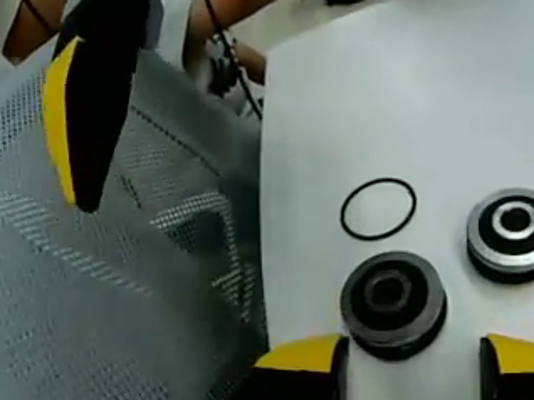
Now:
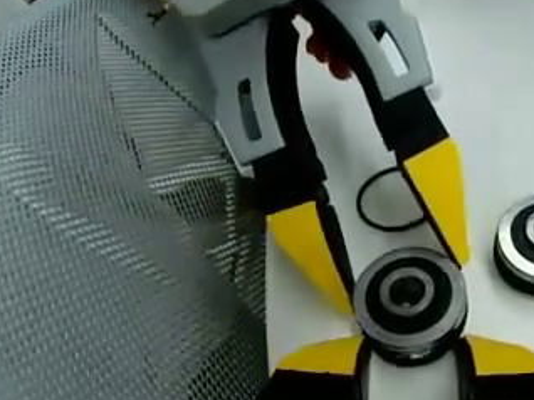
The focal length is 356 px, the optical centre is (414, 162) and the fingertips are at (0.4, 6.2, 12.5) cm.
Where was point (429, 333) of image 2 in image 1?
[411, 328]
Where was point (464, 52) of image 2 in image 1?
[429, 61]
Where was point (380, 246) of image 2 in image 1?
[363, 253]
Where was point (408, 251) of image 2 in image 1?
[387, 255]
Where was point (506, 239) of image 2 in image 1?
[475, 234]
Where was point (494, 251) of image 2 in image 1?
[466, 246]
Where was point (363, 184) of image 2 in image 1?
[345, 199]
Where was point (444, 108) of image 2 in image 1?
[413, 119]
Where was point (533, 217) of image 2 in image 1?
[498, 211]
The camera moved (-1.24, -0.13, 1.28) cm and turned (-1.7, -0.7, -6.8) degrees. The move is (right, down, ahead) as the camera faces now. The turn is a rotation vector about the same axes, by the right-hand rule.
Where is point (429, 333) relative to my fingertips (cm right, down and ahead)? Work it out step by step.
Same point in image 1: (411, 328)
Lens distortion: too large to triangulate
Depth by eye ≈ 10.9 cm
Right of the camera ≈ 0.5 cm
Down from the camera ≈ 5.7 cm
Offset = (right, down, depth) - fingertips = (0.5, 5.7, 10.9) - (0.4, 6.2, 12.5) = (0.1, -0.5, -1.6) cm
Between the fingers? yes
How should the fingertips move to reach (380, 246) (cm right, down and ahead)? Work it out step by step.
Same point in image 1: (363, 253)
Lens distortion: small
Without the rotation = (363, 253) rotated by (1.7, 0.7, 6.8) degrees = (358, 235)
Disparity in x = 358 - 380 = -22 px
Pixels from centre = 358 - 414 = -56 px
Depth = (focal length * move right - pixels from centre * move ahead) / disparity = (356 * (-1.24) - (-56) * 1.28) / (-22) = (-441.44 - (-71.68)) / (-22) = -369.76 / (-22) = 16.8 cm
Right of the camera = (x - centre x) * depth / focal length = (380 - 414) * 16.8 / 356 = -1.6 cm
Down from the camera = (y - centre y) * depth / focal length = (246 - 162) * 16.8 / 356 = 4.0 cm
Offset = (right, down, depth) - fingertips = (-1.6, 4.0, 16.8) - (0.4, 6.2, 12.5) = (-2.0, -2.2, 4.3) cm
Between the fingers? no
